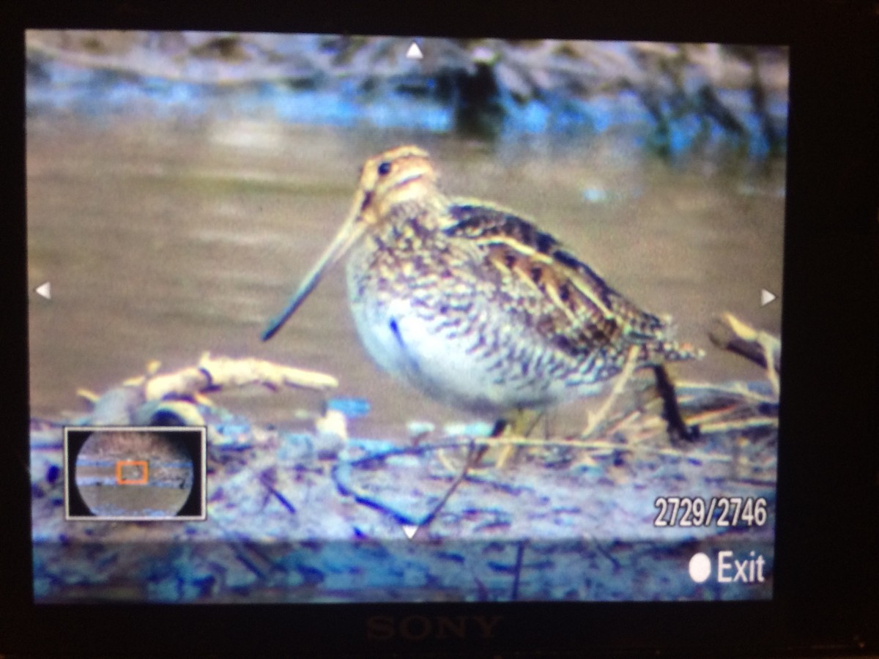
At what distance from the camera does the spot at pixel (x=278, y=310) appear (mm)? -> ~111 mm
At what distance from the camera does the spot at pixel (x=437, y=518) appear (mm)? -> ~111 mm
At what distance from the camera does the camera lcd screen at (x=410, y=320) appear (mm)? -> ~112 mm
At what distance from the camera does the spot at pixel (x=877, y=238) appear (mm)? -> ~112 mm
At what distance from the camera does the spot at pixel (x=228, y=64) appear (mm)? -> ~109 mm
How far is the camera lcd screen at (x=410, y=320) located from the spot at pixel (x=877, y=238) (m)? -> ~0.039 m
